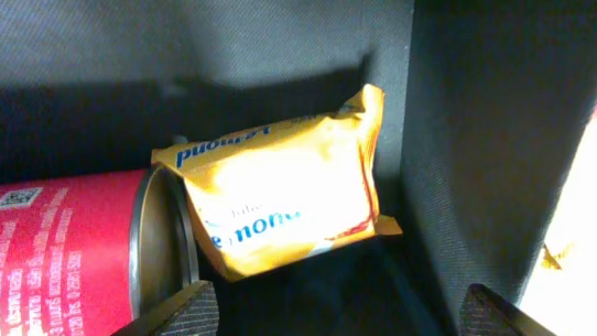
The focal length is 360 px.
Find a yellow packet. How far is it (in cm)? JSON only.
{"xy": [279, 179], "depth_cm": 11.0}
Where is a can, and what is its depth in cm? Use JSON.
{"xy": [89, 251], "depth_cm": 7.8}
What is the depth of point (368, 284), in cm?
14.3
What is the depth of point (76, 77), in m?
0.107
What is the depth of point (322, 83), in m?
0.125
